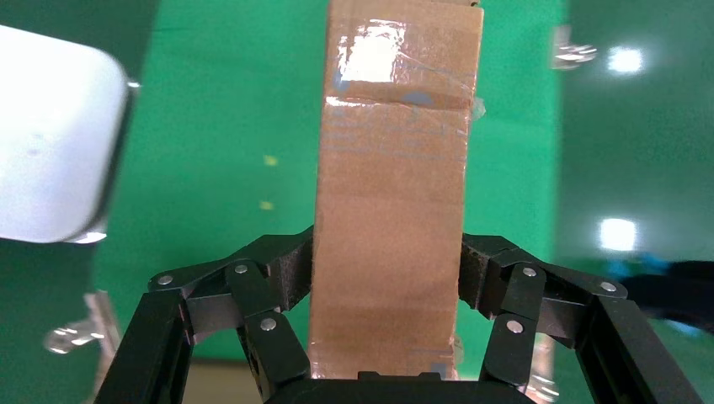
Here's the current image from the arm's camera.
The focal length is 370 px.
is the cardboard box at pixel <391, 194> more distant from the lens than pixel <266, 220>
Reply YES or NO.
NO.
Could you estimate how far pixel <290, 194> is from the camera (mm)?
Roughly 500 mm.
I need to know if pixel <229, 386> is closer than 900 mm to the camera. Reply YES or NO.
YES.
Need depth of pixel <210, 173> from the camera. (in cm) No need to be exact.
About 49 cm.
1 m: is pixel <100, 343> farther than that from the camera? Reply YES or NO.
NO.
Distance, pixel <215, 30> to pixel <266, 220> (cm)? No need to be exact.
Somewhere around 28 cm.
